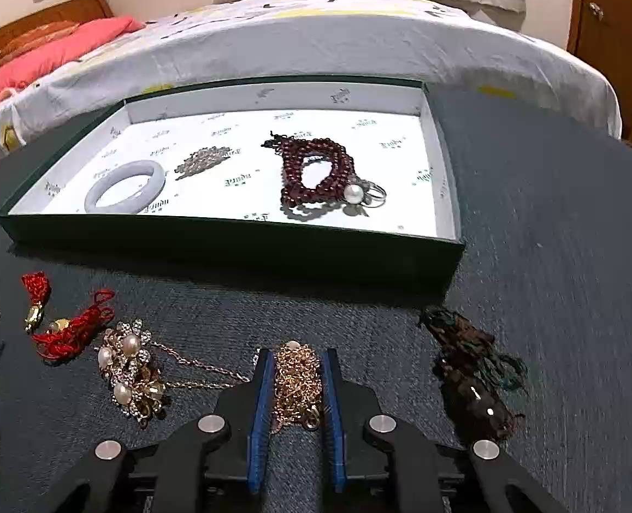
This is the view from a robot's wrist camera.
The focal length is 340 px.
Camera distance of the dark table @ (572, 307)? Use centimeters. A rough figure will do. roughly 14cm
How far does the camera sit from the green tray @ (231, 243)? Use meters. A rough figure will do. roughly 0.15m
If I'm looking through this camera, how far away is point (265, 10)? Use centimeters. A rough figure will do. roughly 69cm
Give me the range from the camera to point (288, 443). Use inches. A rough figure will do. roughly 4in
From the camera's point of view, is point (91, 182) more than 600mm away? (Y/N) N
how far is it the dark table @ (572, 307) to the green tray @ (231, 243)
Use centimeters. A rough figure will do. roughly 18cm
